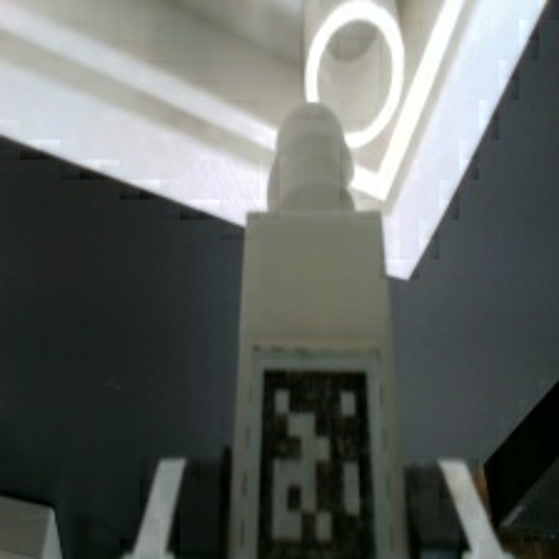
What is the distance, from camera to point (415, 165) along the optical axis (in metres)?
0.148

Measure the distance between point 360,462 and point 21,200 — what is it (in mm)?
200

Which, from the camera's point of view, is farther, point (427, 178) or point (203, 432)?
point (203, 432)

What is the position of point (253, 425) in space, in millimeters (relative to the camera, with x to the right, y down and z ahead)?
(-5, 15, 70)

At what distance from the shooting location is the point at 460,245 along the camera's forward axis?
207 millimetres

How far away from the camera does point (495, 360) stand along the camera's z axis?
252mm

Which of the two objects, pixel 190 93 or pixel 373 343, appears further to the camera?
pixel 190 93

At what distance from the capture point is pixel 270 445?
0.069 m

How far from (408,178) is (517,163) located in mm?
69

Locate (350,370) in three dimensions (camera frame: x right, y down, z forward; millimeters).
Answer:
(12, 10, 71)

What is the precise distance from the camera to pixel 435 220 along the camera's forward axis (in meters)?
0.161

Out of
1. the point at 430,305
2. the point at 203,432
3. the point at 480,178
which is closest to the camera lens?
the point at 480,178

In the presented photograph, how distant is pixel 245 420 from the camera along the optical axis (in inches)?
2.78

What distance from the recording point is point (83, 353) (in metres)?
0.256

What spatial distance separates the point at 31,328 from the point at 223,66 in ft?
0.582

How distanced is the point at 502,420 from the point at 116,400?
277mm

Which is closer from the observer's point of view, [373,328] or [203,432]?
[373,328]

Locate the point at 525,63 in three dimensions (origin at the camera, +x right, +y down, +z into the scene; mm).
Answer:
(98, -48, 161)

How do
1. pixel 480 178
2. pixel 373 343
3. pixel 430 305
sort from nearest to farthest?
1. pixel 373 343
2. pixel 480 178
3. pixel 430 305

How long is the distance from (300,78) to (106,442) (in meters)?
0.241

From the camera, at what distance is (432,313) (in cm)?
23.2

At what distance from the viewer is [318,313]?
0.243ft

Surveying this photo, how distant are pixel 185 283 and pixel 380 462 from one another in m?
0.173
